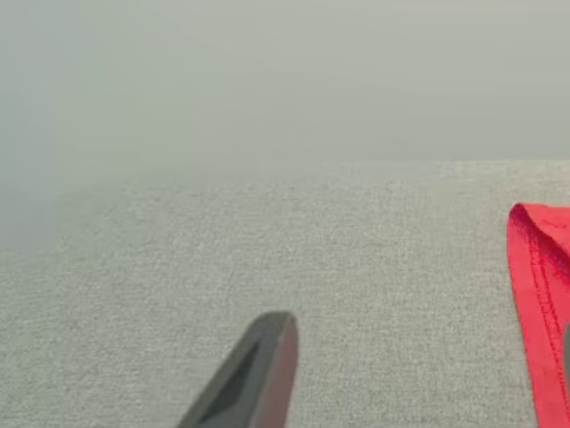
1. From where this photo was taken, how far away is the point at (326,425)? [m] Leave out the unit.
0.254
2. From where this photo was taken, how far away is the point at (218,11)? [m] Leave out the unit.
0.816
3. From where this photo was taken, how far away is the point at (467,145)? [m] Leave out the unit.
0.837
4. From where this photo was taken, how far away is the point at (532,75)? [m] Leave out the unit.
0.786
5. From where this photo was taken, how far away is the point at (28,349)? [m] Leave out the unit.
0.336
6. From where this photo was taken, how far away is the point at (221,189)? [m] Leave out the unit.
0.474
